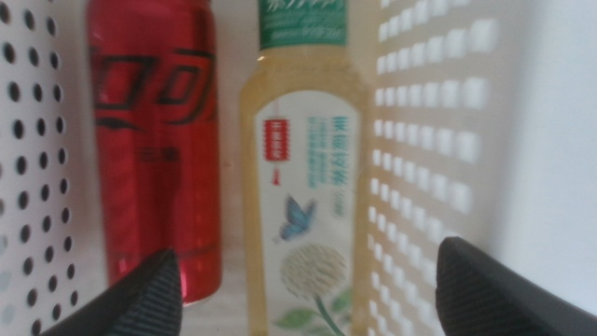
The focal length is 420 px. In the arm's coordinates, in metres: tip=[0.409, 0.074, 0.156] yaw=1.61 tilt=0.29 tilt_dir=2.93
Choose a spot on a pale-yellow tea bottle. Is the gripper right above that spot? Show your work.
Pale-yellow tea bottle: at (303, 188)
Spot straight below the gripper: (296, 223)
Error right in the picture: about 0.004 m
Error up in the picture: about 0.016 m
Picture right, in the arm's axes = (cos(yaw), sin(yaw)) = (cos(1.61), sin(1.61)) = (-0.039, 0.999)
Picture up, in the arm's axes = (-sin(yaw), cos(yaw)) = (-0.999, -0.039)
Move = error right * picture right + error up * picture up = 0.004 * (-0.039, 0.999) + 0.016 * (-0.999, -0.039) = (-0.016, 0.003) m
Goal = tip + move = (0.409, 0.074) + (-0.016, 0.003) = (0.393, 0.077) m
Length of the move = sqrt((-0.016)^2 + 0.003^2) = 0.016 m
Lined up (within 0.02 m)? 0.016 < 0.02, so yes
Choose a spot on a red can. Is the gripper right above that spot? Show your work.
Red can: at (154, 140)
Spot straight below the gripper: (296, 223)
Error right in the picture: about -0.058 m
Error up in the picture: about 0.040 m
Picture right, in the arm's axes = (cos(yaw), sin(yaw)) = (cos(1.61), sin(1.61)) = (-0.039, 0.999)
Picture up, in the arm's axes = (-sin(yaw), cos(yaw)) = (-0.999, -0.039)
Move = error right * picture right + error up * picture up = -0.058 * (-0.039, 0.999) + 0.040 * (-0.999, -0.039) = (-0.038, -0.060) m
Goal = tip + move = (0.409, 0.074) + (-0.038, -0.060) = (0.371, 0.014) m
Length of the move = sqrt((-0.038)^2 + (-0.060)^2) = 0.071 m
Lined up (within 0.02 m)? 0.071 >= 0.02, so no
